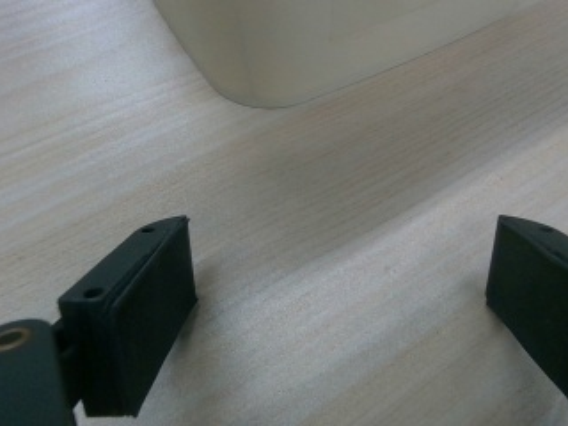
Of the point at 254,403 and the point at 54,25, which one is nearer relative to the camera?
the point at 254,403

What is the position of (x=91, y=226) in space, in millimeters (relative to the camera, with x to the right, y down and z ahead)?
(-58, 4, 120)

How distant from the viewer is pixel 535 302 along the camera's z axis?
2.85 inches

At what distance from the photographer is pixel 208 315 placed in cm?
10.6

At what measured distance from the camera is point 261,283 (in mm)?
109

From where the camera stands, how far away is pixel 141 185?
0.13 meters

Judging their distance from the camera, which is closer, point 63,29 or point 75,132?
point 75,132

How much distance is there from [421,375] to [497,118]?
0.09 meters

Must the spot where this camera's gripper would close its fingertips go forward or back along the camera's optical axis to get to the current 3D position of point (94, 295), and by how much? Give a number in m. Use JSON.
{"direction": "back", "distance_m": 0.047}

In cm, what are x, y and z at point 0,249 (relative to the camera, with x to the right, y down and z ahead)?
(-8.2, 1.1, 11.8)

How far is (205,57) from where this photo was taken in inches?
5.35

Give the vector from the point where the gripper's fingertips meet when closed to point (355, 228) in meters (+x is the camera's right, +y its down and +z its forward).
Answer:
(0.004, -0.003, 0.004)

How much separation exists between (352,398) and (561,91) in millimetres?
135

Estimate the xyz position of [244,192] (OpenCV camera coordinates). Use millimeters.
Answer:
(-12, -6, 123)

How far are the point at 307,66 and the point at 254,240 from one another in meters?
0.06

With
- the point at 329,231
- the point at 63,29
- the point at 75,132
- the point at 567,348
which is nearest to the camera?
the point at 567,348

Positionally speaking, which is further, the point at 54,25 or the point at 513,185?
the point at 54,25

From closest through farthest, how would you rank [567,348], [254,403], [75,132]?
[567,348], [254,403], [75,132]

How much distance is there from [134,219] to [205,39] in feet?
0.20

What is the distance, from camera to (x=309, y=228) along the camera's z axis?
0.12 meters

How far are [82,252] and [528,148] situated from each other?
0.15 metres

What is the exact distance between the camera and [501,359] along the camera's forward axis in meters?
0.10

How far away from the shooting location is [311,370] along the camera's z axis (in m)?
0.10

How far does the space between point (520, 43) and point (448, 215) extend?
3.56 inches

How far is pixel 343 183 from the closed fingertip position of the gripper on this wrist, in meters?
0.02

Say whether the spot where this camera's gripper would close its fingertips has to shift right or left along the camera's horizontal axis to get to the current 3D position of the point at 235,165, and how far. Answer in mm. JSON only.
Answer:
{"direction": "left", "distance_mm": 34}

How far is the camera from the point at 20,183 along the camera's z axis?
0.13 m
